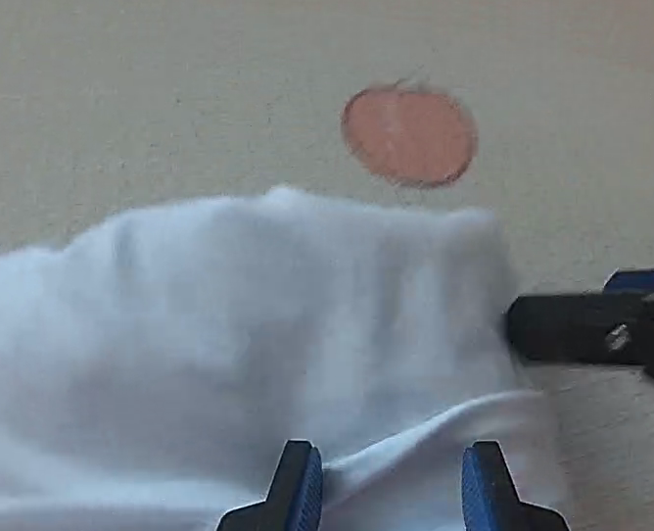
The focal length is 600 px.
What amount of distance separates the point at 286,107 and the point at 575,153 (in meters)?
0.118

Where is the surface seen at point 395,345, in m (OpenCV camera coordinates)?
(0.016, 0.018, 0.139)

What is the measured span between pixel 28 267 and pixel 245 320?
0.055 meters

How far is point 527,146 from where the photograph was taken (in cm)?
22.9

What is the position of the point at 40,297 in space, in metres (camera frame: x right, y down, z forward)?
(-0.066, 0.006, 0.127)

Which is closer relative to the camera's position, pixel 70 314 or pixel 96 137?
pixel 70 314

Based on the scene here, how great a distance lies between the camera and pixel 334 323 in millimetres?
137

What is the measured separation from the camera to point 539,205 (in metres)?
0.216

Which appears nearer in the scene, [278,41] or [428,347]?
[428,347]

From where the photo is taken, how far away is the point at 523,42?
0.855 feet

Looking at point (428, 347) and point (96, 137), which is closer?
point (428, 347)

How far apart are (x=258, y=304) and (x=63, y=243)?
0.090m

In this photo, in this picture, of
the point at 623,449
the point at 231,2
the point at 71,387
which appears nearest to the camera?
the point at 71,387

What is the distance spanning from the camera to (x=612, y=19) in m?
0.287

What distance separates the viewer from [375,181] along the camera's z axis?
0.689 feet

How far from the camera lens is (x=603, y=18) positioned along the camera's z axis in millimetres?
285

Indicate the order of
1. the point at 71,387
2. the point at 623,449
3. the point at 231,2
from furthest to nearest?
the point at 231,2 → the point at 623,449 → the point at 71,387

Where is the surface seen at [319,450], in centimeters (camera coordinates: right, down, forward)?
(-0.2, 4.0, 12.9)

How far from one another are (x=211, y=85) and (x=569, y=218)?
14.5cm

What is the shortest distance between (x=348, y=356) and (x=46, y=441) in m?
0.072

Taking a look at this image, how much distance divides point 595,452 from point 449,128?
0.431 feet

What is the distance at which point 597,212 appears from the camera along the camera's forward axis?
0.720 ft

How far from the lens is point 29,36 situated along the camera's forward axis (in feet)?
0.740
